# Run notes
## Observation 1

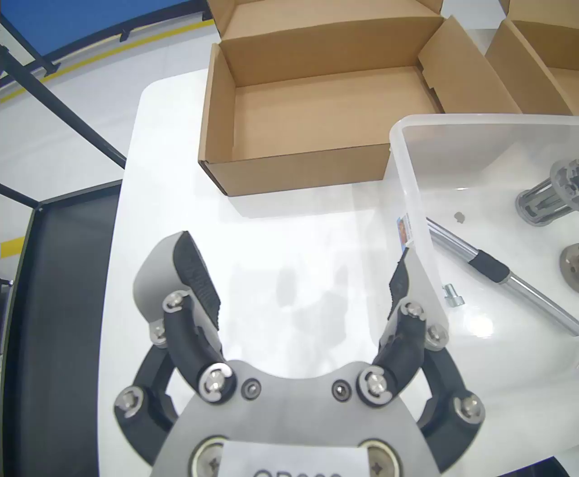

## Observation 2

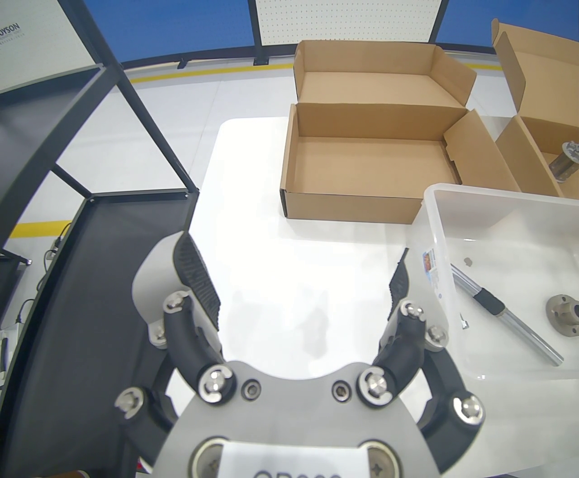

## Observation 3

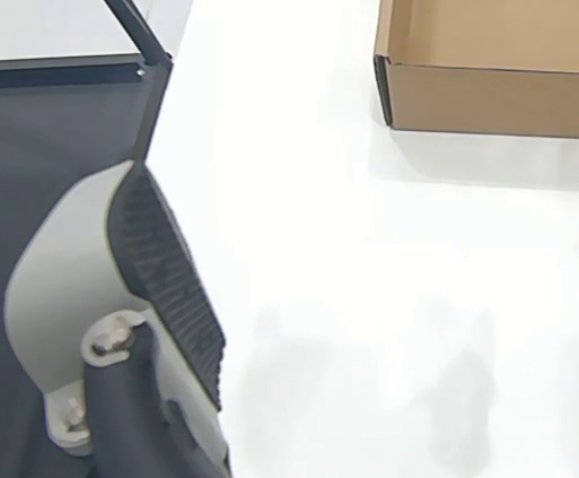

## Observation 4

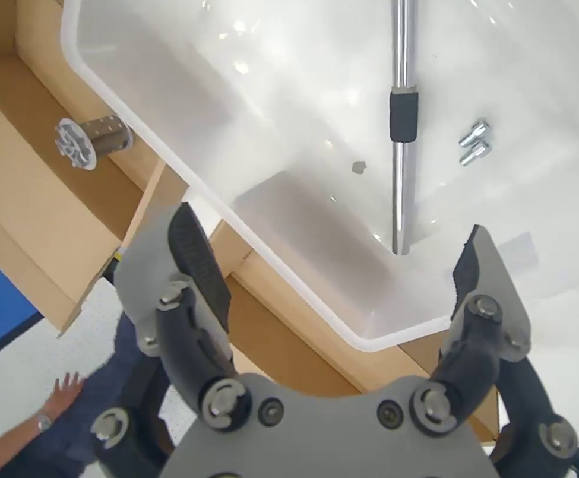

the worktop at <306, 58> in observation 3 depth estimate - 0.373 m
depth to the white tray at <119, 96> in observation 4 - 0.198 m
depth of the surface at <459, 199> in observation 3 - 0.308 m
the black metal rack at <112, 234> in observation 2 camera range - 0.578 m
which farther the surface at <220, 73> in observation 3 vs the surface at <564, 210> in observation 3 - the surface at <220, 73> in observation 3
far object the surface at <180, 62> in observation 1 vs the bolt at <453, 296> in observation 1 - the surface at <180, 62> in observation 1
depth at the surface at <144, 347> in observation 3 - 0.092 m
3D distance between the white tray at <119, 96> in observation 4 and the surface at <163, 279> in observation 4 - 0.172 m
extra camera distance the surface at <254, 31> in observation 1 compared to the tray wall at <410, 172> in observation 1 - 0.132 m
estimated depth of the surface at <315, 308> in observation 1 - 0.223 m
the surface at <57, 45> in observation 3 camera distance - 1.451 m
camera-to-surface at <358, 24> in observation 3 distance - 0.375 m
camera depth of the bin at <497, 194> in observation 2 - 0.247 m
